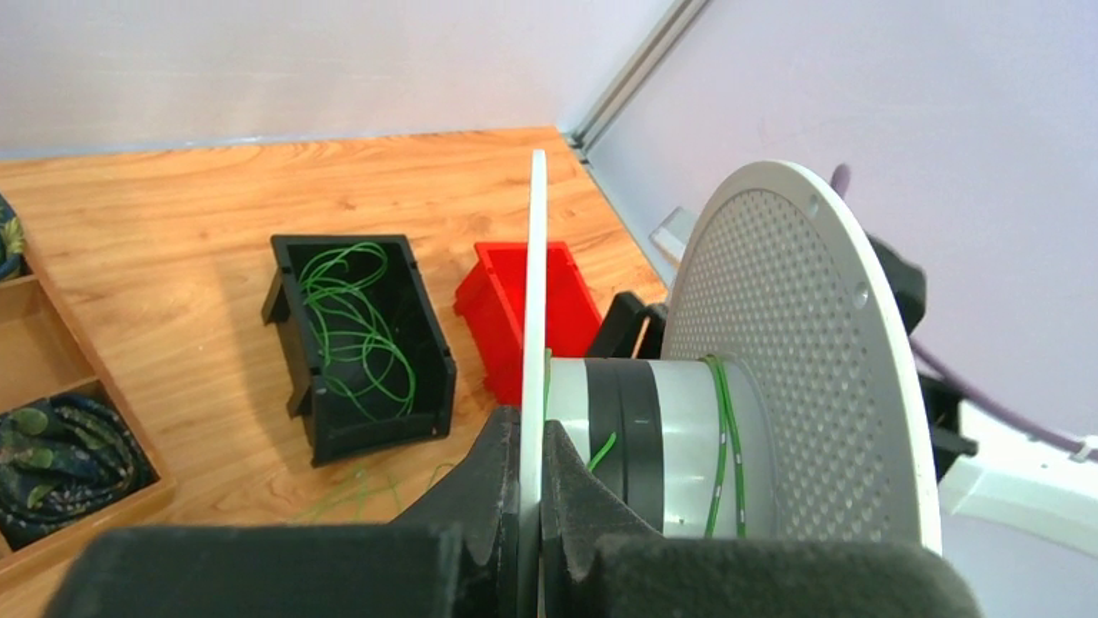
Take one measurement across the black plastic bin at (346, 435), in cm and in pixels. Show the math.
True size ≈ 18.2 cm
Opposite edges: (332, 236), (386, 447)
Size in pixels = √((386 − 332)² + (447 − 236)²) = 218 px
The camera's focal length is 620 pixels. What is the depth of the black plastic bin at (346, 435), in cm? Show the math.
Depth = focal length × true size / size in pixels = 620 × 18.2 / 218 = 51.8 cm
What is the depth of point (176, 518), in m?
0.43
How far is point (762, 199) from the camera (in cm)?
16.2
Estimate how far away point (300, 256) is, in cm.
51.0
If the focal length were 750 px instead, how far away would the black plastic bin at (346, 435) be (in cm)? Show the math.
Depth = focal length × true size / size in pixels = 750 × 18.2 / 218 = 62.6 cm
